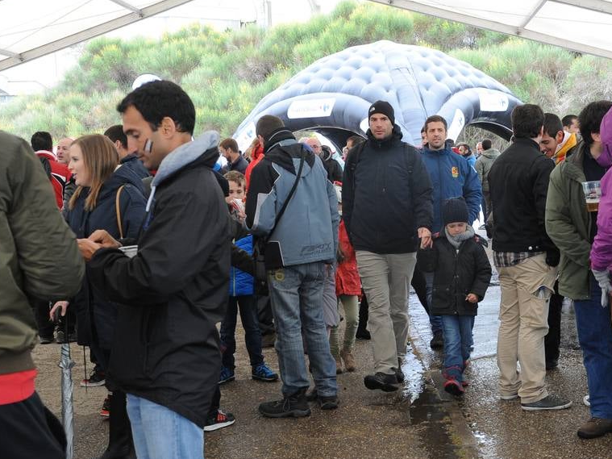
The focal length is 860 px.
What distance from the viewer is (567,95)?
32.6 meters

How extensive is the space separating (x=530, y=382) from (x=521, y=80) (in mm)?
29879

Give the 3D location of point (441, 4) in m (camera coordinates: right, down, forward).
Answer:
(2.31, -3.81, 14.72)

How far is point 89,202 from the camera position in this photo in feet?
15.7

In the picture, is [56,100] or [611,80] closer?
[611,80]

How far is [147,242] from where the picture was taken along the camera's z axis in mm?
2894

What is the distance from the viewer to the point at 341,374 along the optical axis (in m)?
6.98

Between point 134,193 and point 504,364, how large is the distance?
2.73 metres

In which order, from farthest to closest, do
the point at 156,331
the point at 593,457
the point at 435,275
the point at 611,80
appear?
the point at 611,80
the point at 435,275
the point at 593,457
the point at 156,331

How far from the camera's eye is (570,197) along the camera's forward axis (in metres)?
5.03

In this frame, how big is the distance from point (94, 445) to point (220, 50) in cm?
3804

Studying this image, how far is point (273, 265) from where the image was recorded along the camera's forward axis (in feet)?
19.2

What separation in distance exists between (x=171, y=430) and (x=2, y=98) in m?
49.4

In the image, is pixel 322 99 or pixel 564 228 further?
pixel 322 99

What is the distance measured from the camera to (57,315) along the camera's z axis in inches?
183

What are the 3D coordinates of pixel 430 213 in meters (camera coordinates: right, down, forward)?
(0.92, -0.12, 6.33)

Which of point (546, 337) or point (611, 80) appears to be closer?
point (546, 337)

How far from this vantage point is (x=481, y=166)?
12.0 metres

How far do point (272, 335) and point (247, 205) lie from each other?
105 inches

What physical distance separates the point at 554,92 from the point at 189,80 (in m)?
16.5

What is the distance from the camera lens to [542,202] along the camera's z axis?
5.55 m

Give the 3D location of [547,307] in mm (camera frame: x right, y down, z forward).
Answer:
(1637, 528, 5702)

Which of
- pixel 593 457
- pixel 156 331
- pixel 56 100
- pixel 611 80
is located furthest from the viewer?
pixel 56 100
